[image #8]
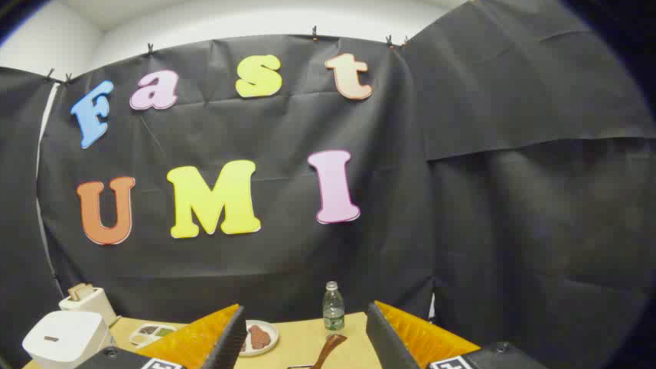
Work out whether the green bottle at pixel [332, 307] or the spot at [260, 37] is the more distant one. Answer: the spot at [260, 37]
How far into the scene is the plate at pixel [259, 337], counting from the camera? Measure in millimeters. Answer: about 601 millimeters
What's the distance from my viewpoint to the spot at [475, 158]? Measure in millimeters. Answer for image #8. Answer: about 794 millimeters
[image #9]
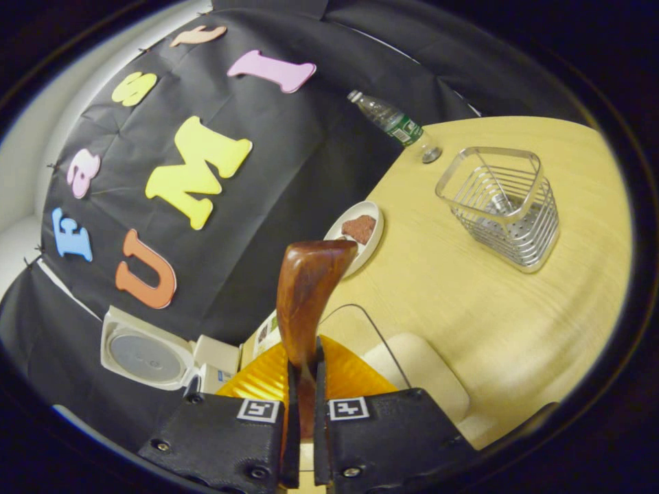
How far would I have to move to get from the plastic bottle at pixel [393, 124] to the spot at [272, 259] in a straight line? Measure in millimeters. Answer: about 582 millimeters
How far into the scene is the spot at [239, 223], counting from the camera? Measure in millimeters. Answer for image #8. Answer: about 867 millimeters
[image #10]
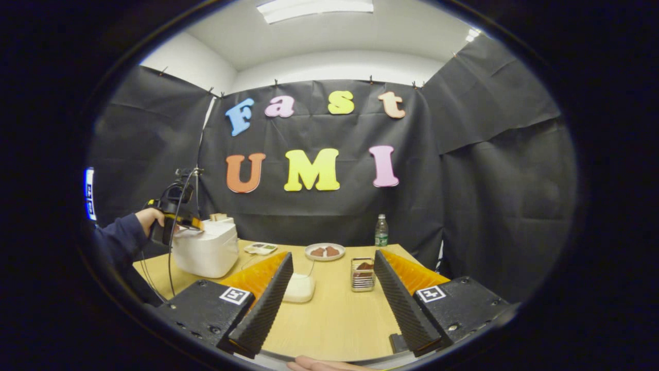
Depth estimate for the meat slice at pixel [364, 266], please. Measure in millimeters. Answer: about 445 millimeters
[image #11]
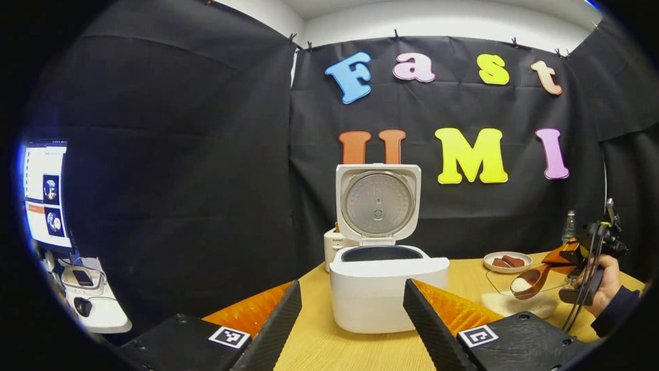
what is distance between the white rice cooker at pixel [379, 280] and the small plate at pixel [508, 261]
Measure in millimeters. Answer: about 683 millimeters
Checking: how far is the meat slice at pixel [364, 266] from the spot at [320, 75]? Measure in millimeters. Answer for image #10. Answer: about 1596 millimeters
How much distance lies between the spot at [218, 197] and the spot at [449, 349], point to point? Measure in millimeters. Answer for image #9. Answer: about 730 millimeters
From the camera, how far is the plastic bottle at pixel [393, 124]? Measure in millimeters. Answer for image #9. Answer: about 352 millimeters
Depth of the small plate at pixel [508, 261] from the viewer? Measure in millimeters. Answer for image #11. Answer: about 606 millimeters
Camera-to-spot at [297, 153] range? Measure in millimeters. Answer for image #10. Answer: about 1083 millimeters
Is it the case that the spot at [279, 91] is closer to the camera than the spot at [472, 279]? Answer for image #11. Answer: nope
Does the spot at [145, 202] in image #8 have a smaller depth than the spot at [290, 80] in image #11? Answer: yep
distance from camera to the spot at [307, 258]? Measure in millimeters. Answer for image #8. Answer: about 897 millimeters
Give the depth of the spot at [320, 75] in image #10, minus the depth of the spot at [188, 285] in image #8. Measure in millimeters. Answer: 369 millimeters
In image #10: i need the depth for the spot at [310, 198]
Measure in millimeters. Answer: about 1046 millimeters
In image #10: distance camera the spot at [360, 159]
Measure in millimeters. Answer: about 1052 millimeters
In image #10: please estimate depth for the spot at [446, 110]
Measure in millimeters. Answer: about 800 millimeters
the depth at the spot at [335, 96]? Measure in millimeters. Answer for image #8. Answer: about 1002 millimeters
